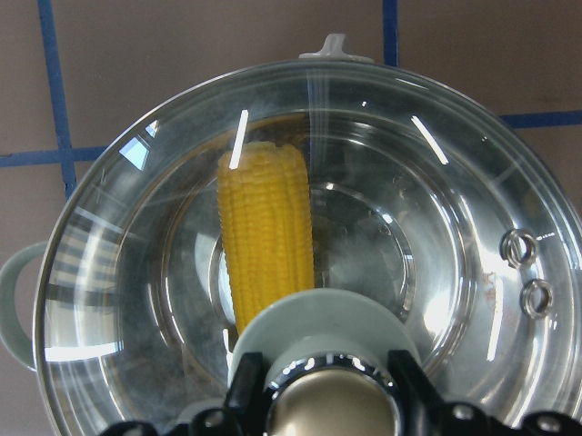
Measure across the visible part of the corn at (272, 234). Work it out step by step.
Physical span ≈ 4.9 cm
Edge pixels: (222, 240), (311, 230)
Apparent span = sqrt((311 - 222)^2 + (240 - 230)^2) = 90 px
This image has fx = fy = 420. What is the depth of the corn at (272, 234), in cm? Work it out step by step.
Depth = focal length * physical span / apparent span = 420 * 4.9 / 90 = 22.9 cm
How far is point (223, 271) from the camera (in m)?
0.27
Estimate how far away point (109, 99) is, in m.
0.30
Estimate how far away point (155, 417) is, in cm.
21.8
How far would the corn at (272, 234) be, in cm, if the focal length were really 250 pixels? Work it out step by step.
Depth = focal length * physical span / apparent span = 250 * 4.9 / 90 = 13.6 cm
